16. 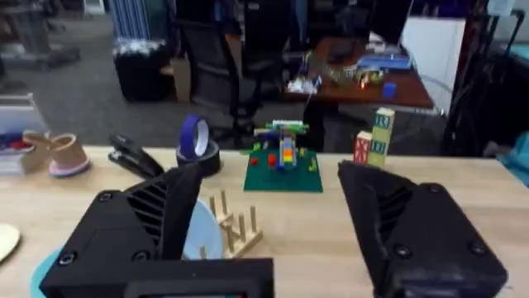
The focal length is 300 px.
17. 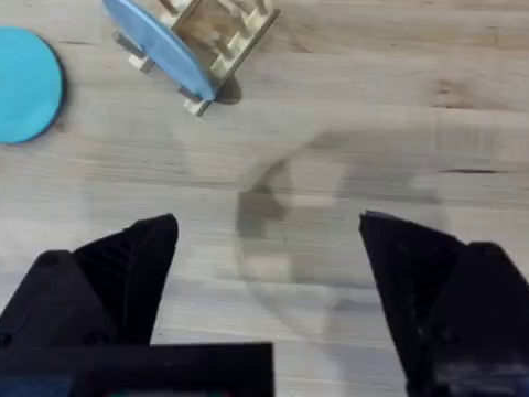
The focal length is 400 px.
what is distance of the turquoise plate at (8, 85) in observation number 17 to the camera 1.3 feet
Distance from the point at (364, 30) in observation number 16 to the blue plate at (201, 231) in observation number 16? 10.0 feet
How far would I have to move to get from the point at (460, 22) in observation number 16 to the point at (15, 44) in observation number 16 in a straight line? 19.2 feet
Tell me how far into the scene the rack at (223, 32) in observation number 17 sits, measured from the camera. 1.3 feet
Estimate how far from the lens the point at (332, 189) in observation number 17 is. 1.3 feet
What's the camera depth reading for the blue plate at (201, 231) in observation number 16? 1.4 feet
